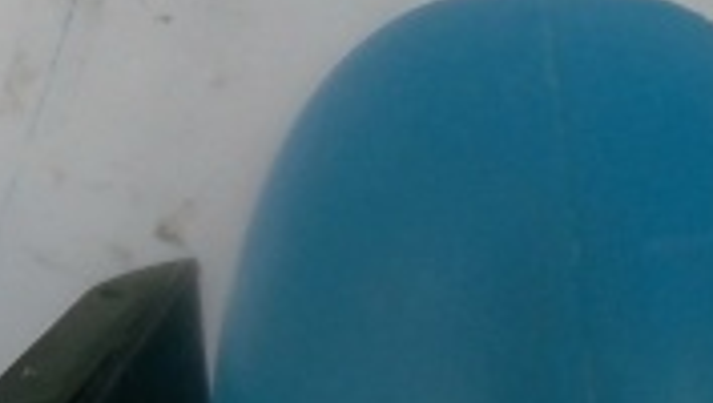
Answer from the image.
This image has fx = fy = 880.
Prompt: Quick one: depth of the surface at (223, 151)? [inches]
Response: 8.7 in

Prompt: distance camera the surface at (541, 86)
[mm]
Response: 80 mm

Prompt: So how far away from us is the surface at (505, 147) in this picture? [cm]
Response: 7.6 cm

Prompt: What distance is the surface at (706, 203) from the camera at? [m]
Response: 0.073 m

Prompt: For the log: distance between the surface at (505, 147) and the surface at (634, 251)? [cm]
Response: 1.4 cm

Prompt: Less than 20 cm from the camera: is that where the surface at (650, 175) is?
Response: yes

